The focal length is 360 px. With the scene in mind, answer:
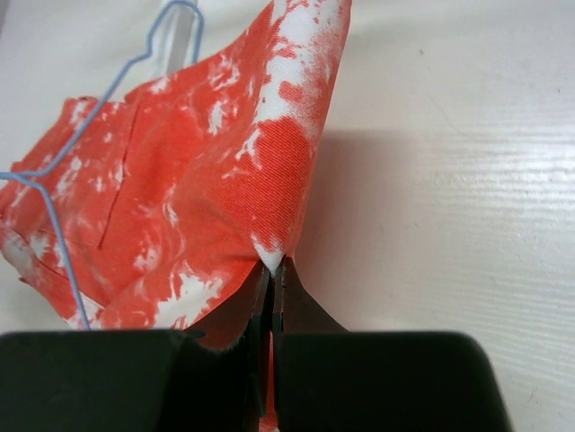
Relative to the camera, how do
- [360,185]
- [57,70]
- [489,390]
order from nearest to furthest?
[489,390] < [360,185] < [57,70]

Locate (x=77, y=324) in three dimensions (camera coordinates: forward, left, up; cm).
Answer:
(25.7, 15.5, -7.7)

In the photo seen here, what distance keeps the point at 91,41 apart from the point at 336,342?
1.849 ft

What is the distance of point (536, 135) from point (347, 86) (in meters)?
0.122

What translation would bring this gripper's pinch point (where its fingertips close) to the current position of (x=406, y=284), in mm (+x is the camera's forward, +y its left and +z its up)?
(60, -74, -20)

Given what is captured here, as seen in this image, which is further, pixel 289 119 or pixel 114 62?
pixel 114 62

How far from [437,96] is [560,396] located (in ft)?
0.559

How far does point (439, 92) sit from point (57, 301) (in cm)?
31.3

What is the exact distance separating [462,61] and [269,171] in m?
0.159

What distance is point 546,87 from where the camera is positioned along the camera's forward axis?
0.188m

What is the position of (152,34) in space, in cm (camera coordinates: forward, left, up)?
(39.0, 15.2, 20.4)

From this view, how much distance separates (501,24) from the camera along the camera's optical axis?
0.205 m

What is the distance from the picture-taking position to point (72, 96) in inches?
18.33

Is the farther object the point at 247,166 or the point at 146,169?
the point at 146,169

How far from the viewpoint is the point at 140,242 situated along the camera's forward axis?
0.231 meters

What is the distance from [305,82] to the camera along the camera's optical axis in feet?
0.437

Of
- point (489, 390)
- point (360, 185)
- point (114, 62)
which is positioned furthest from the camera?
point (114, 62)

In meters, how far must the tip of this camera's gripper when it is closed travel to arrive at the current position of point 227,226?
0.026

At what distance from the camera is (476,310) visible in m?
0.188

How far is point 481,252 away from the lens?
0.191 meters

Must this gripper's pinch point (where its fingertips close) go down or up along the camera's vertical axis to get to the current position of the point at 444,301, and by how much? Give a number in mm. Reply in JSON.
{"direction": "down", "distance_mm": 27}

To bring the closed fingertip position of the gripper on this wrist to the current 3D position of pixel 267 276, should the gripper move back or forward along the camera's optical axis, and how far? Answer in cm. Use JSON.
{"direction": "back", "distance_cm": 3.0}

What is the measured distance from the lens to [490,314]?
0.605 feet

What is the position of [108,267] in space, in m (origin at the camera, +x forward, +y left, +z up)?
(0.244, 0.125, -0.034)

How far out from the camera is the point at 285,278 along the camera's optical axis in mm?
115

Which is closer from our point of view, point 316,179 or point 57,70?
point 316,179

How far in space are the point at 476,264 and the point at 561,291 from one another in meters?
0.038
